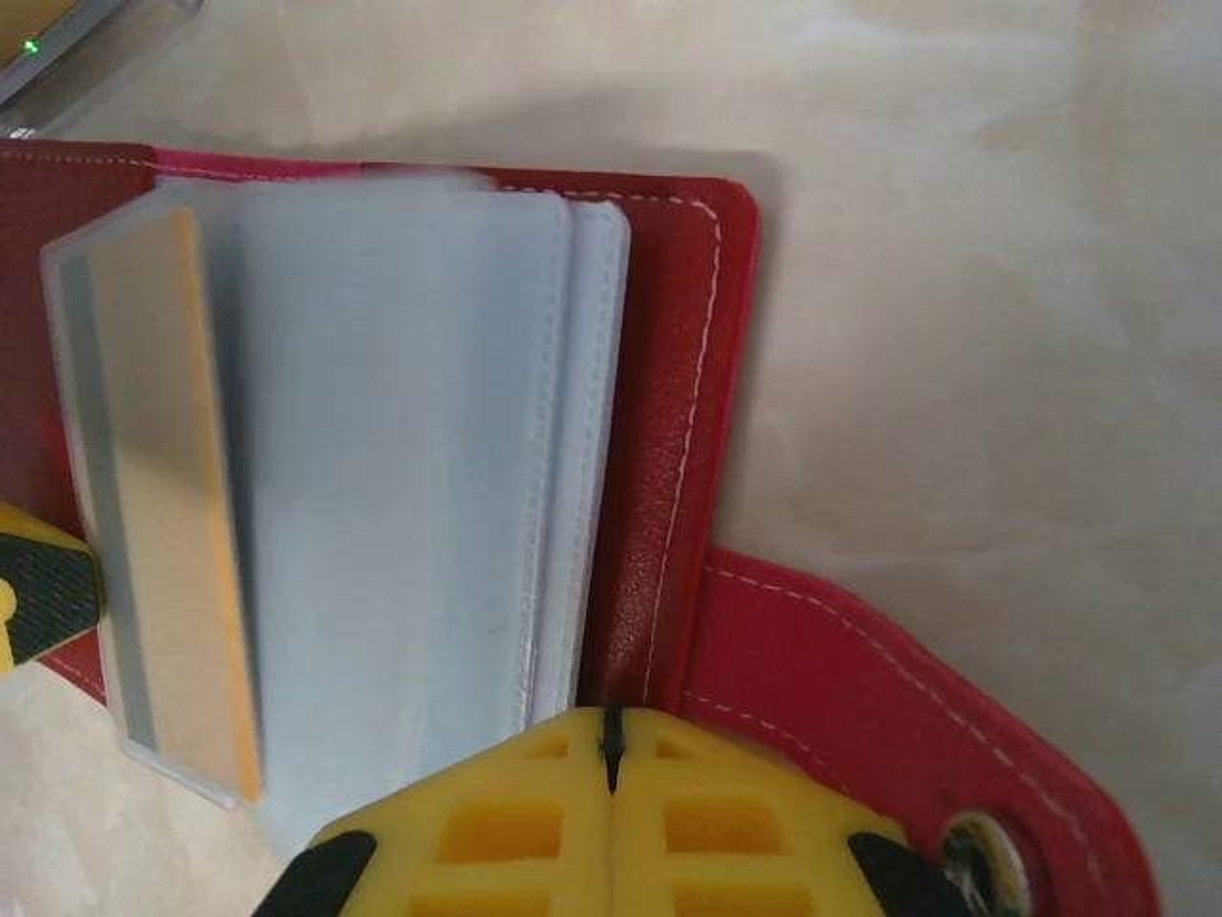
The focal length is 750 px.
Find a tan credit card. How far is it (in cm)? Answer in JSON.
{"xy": [125, 277], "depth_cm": 11.1}
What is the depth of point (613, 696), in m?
0.094
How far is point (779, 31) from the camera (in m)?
0.081
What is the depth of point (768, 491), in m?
0.087
